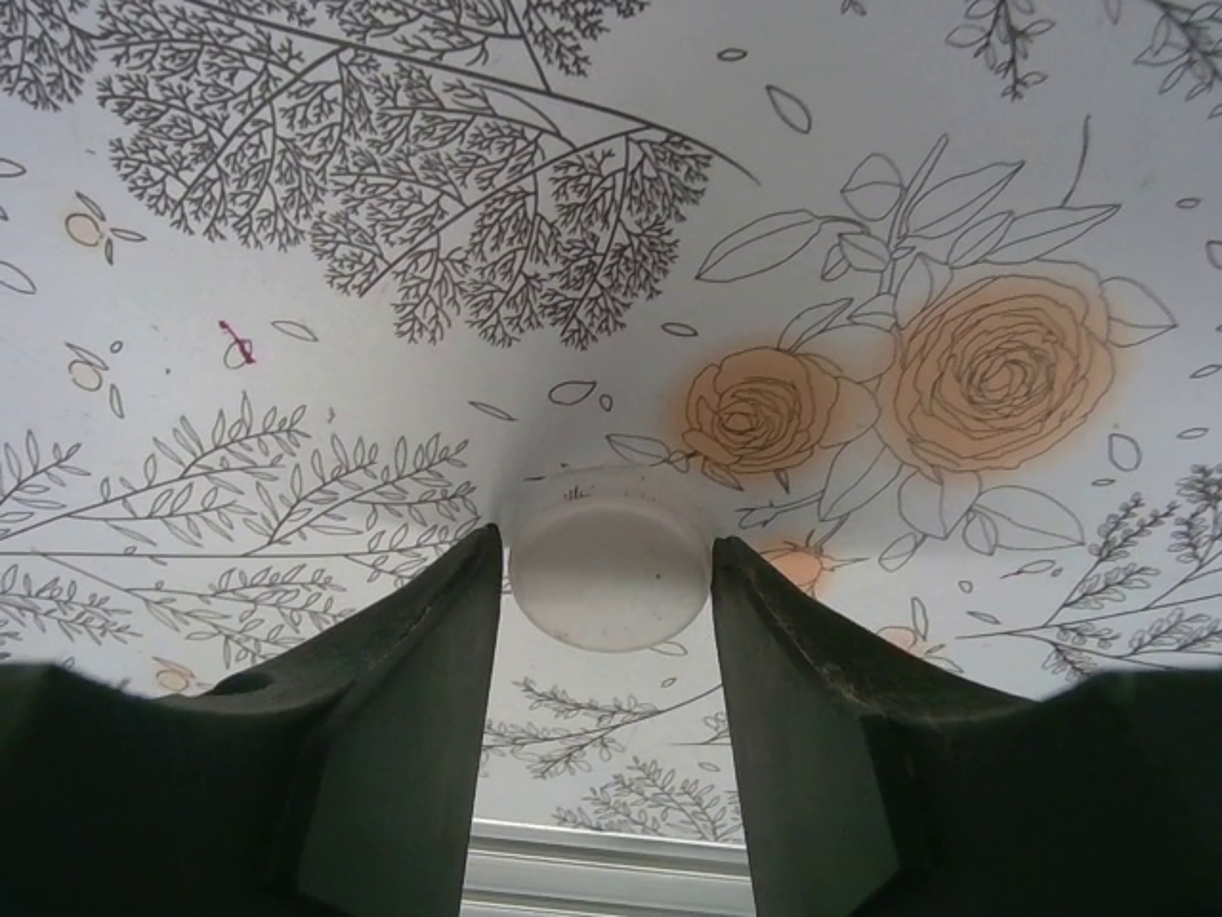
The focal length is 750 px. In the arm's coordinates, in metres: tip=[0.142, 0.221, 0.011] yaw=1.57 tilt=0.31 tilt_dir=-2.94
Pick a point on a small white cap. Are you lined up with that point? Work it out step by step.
Small white cap: pixel (611, 570)
Going straight down, the gripper lands at: (605, 552)
Gap right in the image ≈ 0.001 m
Gap up in the image ≈ 0.000 m
Image right, in the arm's axes = (cos(yaw), sin(yaw)) = (cos(1.57), sin(1.57)) = (0.001, 1.000)
Image up, in the arm's axes = (-sin(yaw), cos(yaw)) = (-1.000, 0.001)
Move = gap right × image right + gap up × image up = 0.001 × (0.001, 1.000) + 0.000 × (-1.000, 0.001) = (0.000, 0.001) m
Target = tip + move = (0.142, 0.221) + (0.000, 0.001) = (0.142, 0.222) m
Distance to move = √(0.000² + 0.001²) = 0.001 m
Lined up (within 0.02 m)? 0.001 < 0.02, so yes
